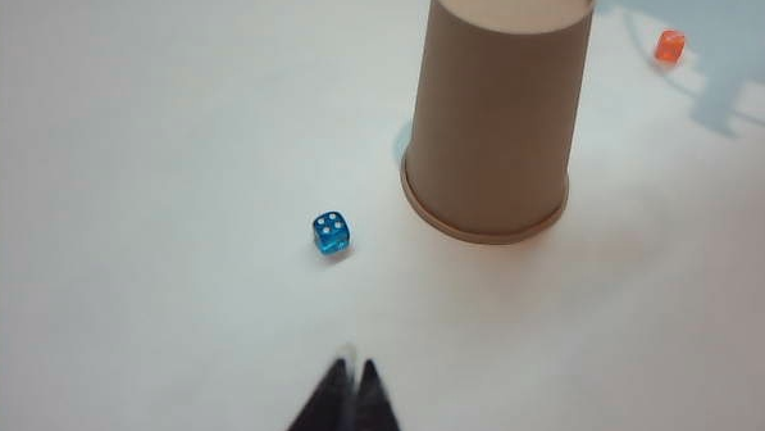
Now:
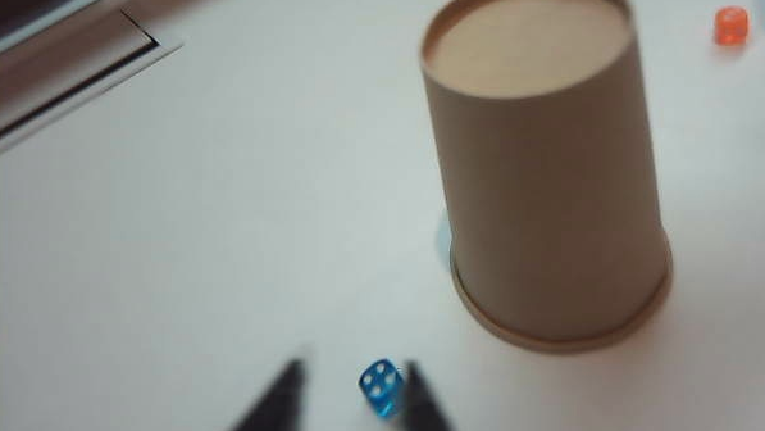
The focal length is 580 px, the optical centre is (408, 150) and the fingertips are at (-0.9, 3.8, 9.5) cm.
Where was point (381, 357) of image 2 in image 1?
[334, 210]
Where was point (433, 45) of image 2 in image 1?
out of view
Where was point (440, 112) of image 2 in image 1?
[436, 28]
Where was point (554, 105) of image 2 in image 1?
[522, 45]
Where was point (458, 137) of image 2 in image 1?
[444, 52]
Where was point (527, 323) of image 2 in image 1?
[450, 212]
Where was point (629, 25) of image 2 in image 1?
[589, 5]
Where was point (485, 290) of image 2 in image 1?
[425, 181]
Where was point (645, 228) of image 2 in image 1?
[554, 163]
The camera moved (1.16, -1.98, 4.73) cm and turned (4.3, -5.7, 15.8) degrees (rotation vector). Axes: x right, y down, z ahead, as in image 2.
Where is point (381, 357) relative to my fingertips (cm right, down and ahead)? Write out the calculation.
In image 1: (334, 210)
Lens distortion: small
Without the rotation = (334, 210) rotated by (-4.3, 5.7, -15.8) degrees = (416, 264)
Parallax in y = 264 - 357 = -93 px
Pixels from centre = 264 - 150 = 114 px
Depth = (focal length · move down - pixels from centre · move ahead) / parallax = (580 · (-1.98) - 114 · 4.73) / (-93) = (-1148.4 - 539.22) / (-93) = -1687.62 / (-93) = 18.1 cm
Right of the camera = (x - centre x) · depth / focal length = (381 - 408) · 18.1 / 580 = -0.8 cm
Down from the camera = (y - centre y) · depth / focal length = (357 - 150) · 18.1 / 580 = 6.5 cm
From the fingertips = (right, down, depth) - fingertips = (-0.8, 6.5, 18.1) - (-0.9, 3.8, 9.5) = (0.1, 2.7, 8.6) cm
Would the fingertips close on that exact spot? no
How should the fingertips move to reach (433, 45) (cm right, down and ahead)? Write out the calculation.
In image 1: out of view, so can't triangulate
Depth ≈ 15.3 cm
Right of the camera = (x - centre x) · depth / focal length = (433 - 408) · 15.3 / 580 = 0.7 cm
Down from the camera = (y - centre y) · depth / focal length = (45 - 150) · 15.3 / 580 = -2.8 cm
From the fingertips = (right, down, depth) - fingertips = (0.7, -2.8, 15.3) - (-0.9, 3.8, 9.5) = (1.6, -6.6, 5.8) cm
Would the fingertips close on that exact spot? no
